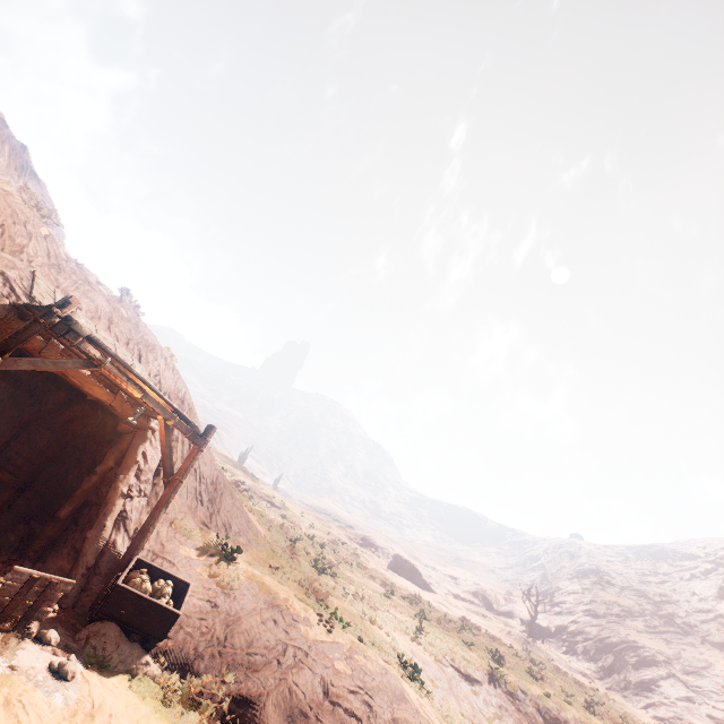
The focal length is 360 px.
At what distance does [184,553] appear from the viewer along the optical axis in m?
10.5

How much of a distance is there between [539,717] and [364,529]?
54.6 meters

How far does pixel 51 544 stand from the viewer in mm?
9383

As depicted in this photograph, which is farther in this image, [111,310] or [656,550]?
[656,550]

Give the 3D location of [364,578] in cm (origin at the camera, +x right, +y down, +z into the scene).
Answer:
(23, 1795, 3000)

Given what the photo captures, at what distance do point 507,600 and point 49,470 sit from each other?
67.8 metres

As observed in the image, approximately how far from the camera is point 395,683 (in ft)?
30.4

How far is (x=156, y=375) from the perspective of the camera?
13.4 m

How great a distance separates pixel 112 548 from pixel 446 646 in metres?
17.0

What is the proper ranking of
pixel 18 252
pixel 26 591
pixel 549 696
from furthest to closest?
pixel 549 696 → pixel 18 252 → pixel 26 591

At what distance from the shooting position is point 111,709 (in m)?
5.93

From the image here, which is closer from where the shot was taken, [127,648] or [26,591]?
[26,591]

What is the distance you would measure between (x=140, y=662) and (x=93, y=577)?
256 centimetres

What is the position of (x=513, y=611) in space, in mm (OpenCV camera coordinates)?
(22593, 37317, 54156)

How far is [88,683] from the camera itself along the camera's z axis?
615cm

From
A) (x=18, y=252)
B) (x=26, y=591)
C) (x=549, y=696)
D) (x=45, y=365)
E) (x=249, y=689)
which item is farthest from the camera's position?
(x=549, y=696)

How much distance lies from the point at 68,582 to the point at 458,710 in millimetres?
15912

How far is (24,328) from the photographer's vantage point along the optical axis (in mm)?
6340

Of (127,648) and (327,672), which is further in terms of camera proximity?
(327,672)

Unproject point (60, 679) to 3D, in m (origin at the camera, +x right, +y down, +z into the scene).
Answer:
(-4.86, 5.11, 5.83)

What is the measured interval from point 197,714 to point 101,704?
1.83 meters

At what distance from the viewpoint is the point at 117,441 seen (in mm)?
11070

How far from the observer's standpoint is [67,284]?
11.1 metres
